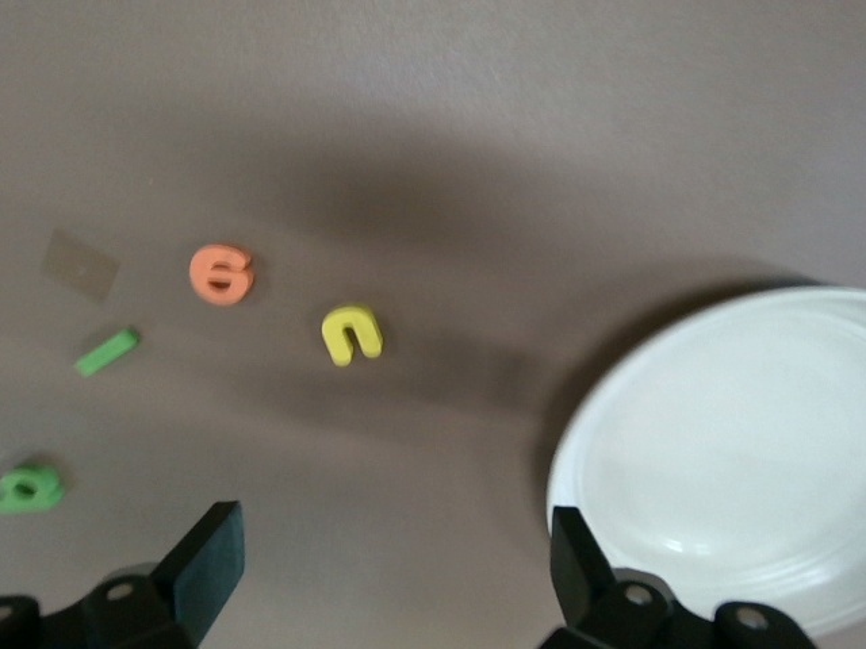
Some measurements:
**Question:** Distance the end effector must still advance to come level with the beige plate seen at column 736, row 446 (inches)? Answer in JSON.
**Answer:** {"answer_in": 3}

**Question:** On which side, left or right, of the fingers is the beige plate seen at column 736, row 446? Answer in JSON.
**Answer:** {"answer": "right"}

